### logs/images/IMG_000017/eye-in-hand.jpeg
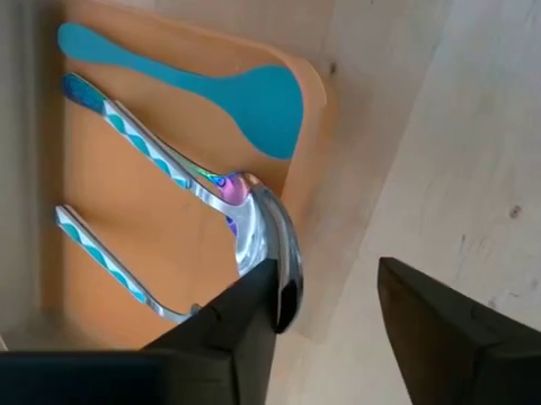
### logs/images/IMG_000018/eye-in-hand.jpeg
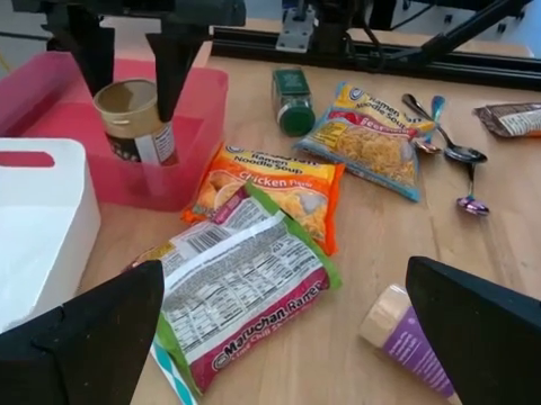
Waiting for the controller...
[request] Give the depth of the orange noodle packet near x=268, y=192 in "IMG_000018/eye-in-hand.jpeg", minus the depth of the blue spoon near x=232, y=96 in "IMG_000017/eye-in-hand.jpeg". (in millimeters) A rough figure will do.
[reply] 156 mm
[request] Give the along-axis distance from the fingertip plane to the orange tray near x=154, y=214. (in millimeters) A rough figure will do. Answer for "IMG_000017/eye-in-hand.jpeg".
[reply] 114 mm
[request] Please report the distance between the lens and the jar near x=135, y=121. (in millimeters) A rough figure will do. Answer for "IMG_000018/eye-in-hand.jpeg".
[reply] 294 mm
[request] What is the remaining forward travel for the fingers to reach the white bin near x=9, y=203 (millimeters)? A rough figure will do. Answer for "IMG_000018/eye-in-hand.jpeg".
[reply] 234 mm
